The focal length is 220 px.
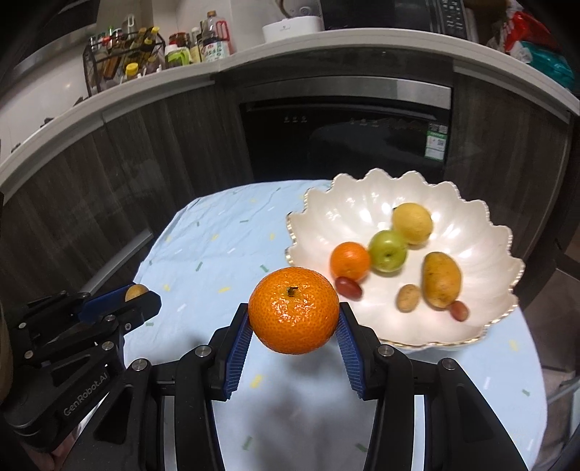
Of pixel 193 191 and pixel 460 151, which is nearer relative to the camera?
pixel 460 151

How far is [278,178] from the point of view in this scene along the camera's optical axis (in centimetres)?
70.4

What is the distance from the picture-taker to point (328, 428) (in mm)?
142

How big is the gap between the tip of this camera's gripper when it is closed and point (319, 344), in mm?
34

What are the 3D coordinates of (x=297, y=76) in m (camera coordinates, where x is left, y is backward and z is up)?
(-0.010, -0.434, 0.432)

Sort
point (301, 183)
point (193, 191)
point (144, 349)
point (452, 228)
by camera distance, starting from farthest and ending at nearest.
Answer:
1. point (193, 191)
2. point (301, 183)
3. point (452, 228)
4. point (144, 349)

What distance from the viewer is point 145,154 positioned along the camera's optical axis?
435 millimetres

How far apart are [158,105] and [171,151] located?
14.0 cm

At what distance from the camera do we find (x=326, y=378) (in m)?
0.178

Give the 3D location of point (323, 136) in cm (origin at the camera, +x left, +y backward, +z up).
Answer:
(-7.8, -52.3, 29.4)

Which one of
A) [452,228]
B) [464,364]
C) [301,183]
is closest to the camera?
[464,364]

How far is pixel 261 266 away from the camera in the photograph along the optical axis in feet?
0.963

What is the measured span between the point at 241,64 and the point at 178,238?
511 mm

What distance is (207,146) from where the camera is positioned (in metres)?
0.593

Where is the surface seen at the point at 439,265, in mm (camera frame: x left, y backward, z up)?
(-157, -203, -17)

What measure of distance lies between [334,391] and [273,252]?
0.198 m

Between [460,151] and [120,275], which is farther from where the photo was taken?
[120,275]

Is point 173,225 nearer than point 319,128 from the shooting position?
Yes

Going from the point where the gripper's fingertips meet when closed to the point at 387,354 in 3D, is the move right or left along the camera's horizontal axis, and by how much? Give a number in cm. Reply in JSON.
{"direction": "right", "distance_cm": 3.5}

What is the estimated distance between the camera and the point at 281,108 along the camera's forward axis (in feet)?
1.713

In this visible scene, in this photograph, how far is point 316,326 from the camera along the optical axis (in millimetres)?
94

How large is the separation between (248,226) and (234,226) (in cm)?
2.6

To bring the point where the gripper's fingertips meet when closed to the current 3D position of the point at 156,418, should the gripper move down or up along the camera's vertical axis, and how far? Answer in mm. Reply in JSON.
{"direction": "down", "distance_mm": 21}

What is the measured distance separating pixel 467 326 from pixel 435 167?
0.400 metres

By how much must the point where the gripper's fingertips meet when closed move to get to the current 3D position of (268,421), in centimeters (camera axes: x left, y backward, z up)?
(2.3, -2.2, -11.3)

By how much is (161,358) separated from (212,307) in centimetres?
9.1

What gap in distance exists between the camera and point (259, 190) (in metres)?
0.449
